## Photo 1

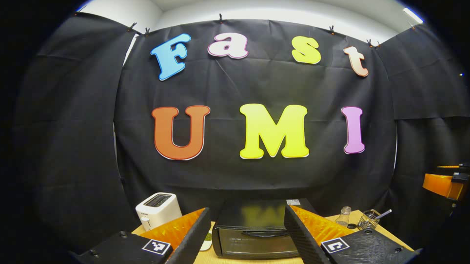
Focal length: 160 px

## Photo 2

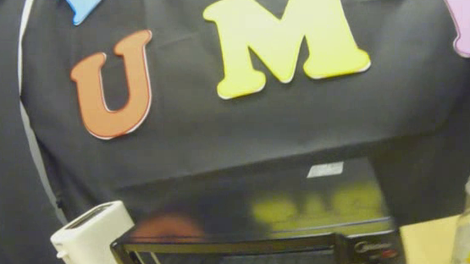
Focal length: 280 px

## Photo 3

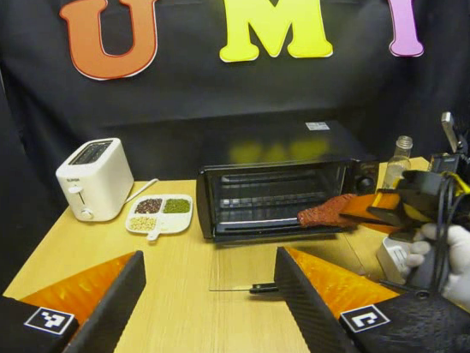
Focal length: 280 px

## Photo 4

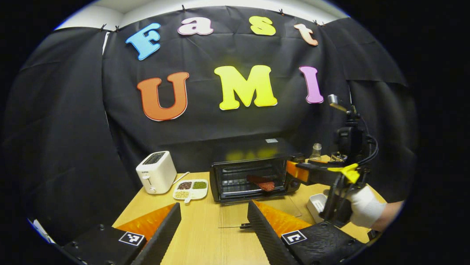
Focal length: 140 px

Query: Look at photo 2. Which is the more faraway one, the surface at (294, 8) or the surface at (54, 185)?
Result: Comparing how far the surface at (294, 8) and the surface at (54, 185) are from the camera, the farther is the surface at (54, 185).
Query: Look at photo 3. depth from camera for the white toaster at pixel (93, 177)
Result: The distance between the lens and the white toaster at pixel (93, 177) is 20.1 in.
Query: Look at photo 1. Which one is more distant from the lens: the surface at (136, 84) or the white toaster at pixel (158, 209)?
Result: Of the two, the surface at (136, 84) and the white toaster at pixel (158, 209), the farther is the surface at (136, 84).
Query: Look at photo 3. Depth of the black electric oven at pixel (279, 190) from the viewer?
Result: Along the camera's viewing axis, the black electric oven at pixel (279, 190) is 23.9 in out.
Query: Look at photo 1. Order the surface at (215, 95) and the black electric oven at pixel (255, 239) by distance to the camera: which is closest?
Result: Checking the surface at (215, 95) against the black electric oven at pixel (255, 239), the one with less depth is the black electric oven at pixel (255, 239).
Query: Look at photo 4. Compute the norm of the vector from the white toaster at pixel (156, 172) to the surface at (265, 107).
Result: The Euclidean distance from the white toaster at pixel (156, 172) to the surface at (265, 107) measures 25.7 in.
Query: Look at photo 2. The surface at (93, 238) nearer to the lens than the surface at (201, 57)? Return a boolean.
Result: True
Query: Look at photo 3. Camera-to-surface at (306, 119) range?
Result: The photo places the surface at (306, 119) at a depth of 30.0 in.
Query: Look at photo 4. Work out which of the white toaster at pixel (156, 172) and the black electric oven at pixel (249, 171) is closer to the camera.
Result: Checking the white toaster at pixel (156, 172) against the black electric oven at pixel (249, 171), the one with less depth is the white toaster.
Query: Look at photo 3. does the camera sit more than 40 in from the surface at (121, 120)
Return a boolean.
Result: False
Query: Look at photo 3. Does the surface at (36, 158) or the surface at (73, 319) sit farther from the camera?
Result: Given the surface at (36, 158) and the surface at (73, 319), the farther one from the lens is the surface at (36, 158).
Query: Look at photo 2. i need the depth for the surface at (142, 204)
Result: The surface at (142, 204) lies at roughly 28.6 in from the camera.
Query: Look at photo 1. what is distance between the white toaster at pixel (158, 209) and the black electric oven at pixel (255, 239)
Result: The real-world distance between the white toaster at pixel (158, 209) and the black electric oven at pixel (255, 239) is approximately 13.7 in.
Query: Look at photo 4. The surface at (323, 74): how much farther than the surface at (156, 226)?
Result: Relative to the camera, the surface at (323, 74) is deeper than the surface at (156, 226) by 26.7 in.
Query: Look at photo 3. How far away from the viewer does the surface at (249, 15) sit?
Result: The camera is separated from the surface at (249, 15) by 23.9 in.
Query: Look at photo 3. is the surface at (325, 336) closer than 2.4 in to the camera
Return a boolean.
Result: False
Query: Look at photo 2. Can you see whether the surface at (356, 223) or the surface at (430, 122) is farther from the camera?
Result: Between the surface at (356, 223) and the surface at (430, 122), the object deeper in the scene is the surface at (430, 122).
